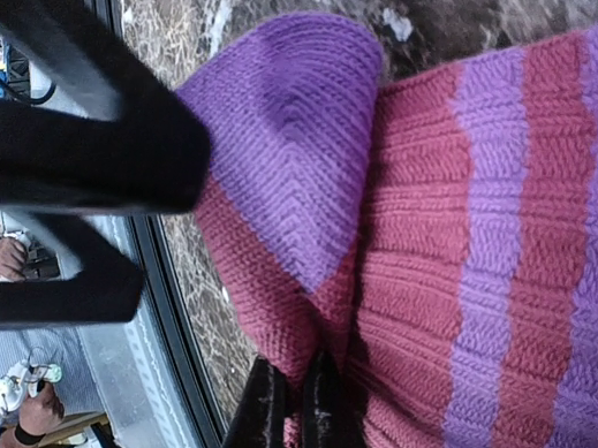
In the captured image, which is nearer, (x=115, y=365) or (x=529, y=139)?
(x=529, y=139)

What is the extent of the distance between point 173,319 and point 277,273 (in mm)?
133

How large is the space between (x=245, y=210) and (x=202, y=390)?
5.69 inches

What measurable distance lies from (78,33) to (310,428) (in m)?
0.070

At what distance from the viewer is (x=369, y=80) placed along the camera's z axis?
6.2 centimetres

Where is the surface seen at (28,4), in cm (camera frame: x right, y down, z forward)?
(-4.0, -3.3, 4.3)

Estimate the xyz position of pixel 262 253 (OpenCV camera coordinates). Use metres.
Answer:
(-0.007, 0.006, 0.074)

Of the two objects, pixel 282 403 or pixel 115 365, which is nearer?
pixel 282 403

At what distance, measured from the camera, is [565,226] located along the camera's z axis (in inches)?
1.68

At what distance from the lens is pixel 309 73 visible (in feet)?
0.212

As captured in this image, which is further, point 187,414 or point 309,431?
point 187,414

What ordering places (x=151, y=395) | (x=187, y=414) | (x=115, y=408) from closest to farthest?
(x=187, y=414), (x=151, y=395), (x=115, y=408)

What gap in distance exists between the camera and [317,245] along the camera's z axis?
0.070m

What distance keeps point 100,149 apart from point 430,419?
6.9 cm

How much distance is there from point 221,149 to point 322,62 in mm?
25

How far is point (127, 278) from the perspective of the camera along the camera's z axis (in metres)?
0.084

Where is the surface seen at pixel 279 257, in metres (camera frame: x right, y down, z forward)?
(-0.004, 0.006, 0.073)

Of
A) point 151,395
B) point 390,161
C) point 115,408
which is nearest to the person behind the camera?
point 390,161

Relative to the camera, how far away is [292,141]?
0.220 feet

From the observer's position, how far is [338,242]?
6.9 centimetres

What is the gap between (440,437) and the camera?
6.2cm

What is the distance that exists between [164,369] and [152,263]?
0.070 m

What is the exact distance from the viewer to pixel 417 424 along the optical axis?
6.6cm
